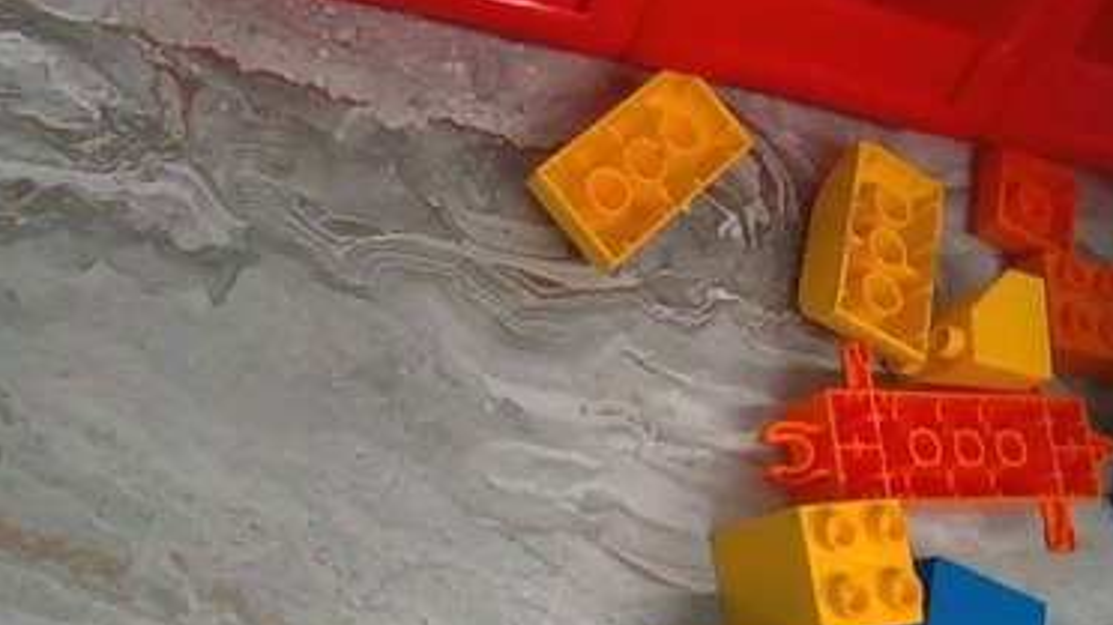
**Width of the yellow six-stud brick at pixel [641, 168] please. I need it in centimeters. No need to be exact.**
3 cm

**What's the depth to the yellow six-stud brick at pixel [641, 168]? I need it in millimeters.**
315 mm

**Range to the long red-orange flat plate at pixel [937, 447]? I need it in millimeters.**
322 mm

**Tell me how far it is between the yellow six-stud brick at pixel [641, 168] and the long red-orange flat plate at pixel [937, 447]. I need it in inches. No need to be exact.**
4 in

